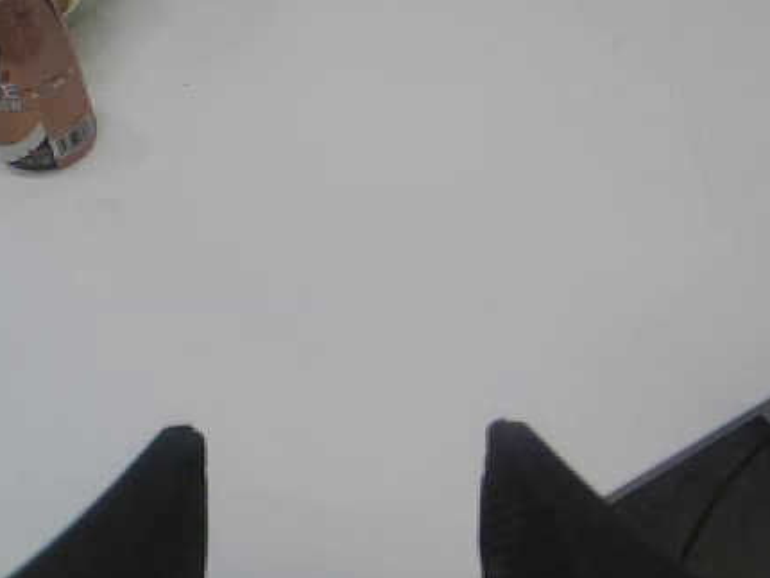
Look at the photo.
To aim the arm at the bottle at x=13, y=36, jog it 0.156 metres left and 0.018 metres up.
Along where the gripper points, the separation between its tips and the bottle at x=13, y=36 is 0.337 metres.
